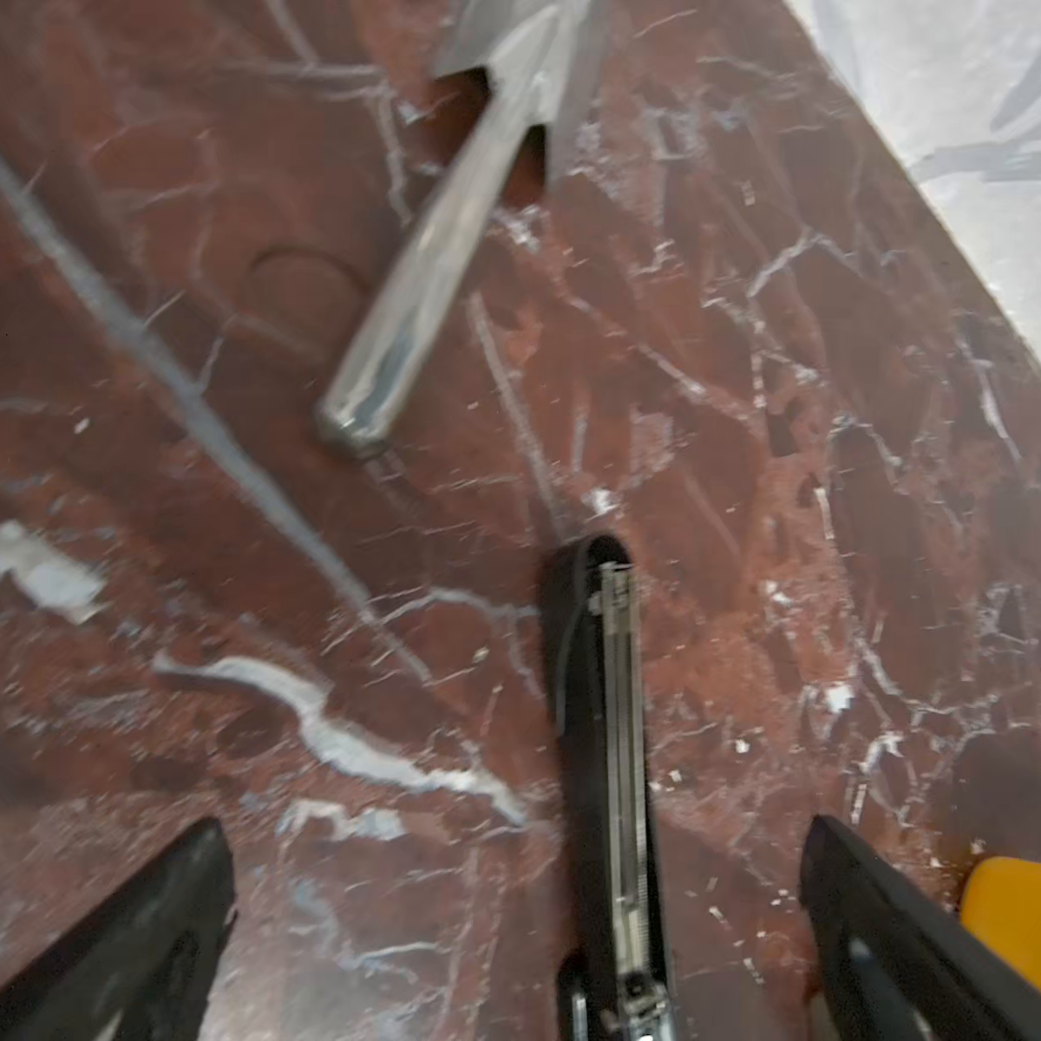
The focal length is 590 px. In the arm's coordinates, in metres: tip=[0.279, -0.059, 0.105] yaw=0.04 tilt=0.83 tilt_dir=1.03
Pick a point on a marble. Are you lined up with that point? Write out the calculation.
Marble: pixel (63, 612)
Where the gripper would land if it went straight down: (342, 758)
Gap right in the image ≈ -0.073 m
Gap up in the image ≈ 0.039 m
Image right, in the arm's axes = (cos(yaw), sin(yaw)) = (cos(0.04), sin(0.04)) = (0.999, 0.040)
Image up, in the arm's axes = (-sin(yaw), cos(yaw)) = (-0.040, 0.999)
Move = gap right × image right + gap up × image up = -0.073 × (0.999, 0.040) + 0.039 × (-0.040, 0.999) = (-0.074, 0.036) m
Target = tip + move = (0.279, -0.059) + (-0.074, 0.036) = (0.205, -0.023) m
Length of the move = √((-0.074)² + 0.036²) = 0.082 m
Lined up (within 0.02 m)? 0.082 ≥ 0.02, so no
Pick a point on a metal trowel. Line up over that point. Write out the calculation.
Metal trowel: pixel (532, 41)
Where the gripper would land if it went straight down: (342, 758)
Gap right in the image ≈ 0.050 m
Gap up in the image ≈ 0.241 m
Image right, in the arm's axes = (cos(yaw), sin(yaw)) = (cos(0.04), sin(0.04)) = (0.999, 0.040)
Image up, in the arm's axes = (-sin(yaw), cos(yaw)) = (-0.040, 0.999)
Move = gap right × image right + gap up × image up = 0.050 × (0.999, 0.040) + 0.241 × (-0.040, 0.999) = (0.040, 0.243) m
Target = tip + move = (0.279, -0.059) + (0.040, 0.243) = (0.319, 0.184) m
Length of the move = √(0.040² + 0.243²) = 0.246 m
Lined up before the move (within 0.02 m)? 0.246 ≥ 0.02, so no
